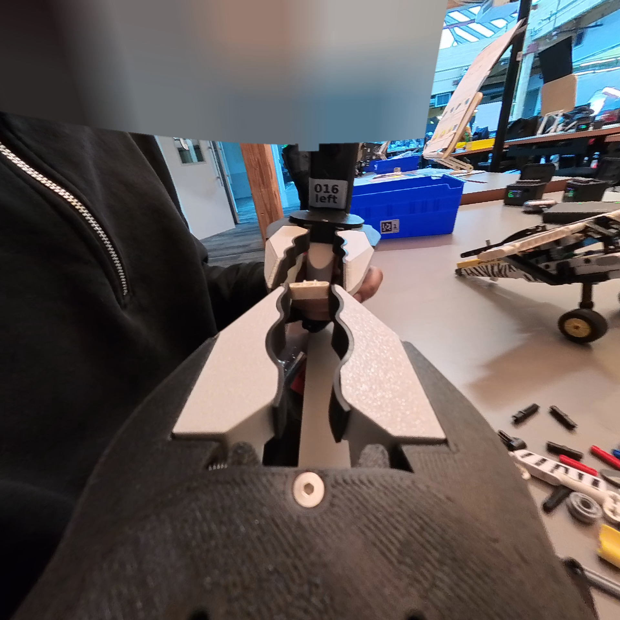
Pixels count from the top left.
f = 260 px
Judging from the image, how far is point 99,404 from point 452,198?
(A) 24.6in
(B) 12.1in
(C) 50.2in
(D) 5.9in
(A) 24.6in

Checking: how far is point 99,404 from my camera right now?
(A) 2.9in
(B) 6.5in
(B) 6.5in

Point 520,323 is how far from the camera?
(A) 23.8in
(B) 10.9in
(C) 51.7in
(B) 10.9in

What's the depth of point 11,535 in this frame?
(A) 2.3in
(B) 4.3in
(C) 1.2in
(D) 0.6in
(B) 4.3in

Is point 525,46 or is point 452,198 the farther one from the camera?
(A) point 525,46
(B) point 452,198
(A) point 525,46

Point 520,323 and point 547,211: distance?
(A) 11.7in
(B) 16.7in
(B) 16.7in

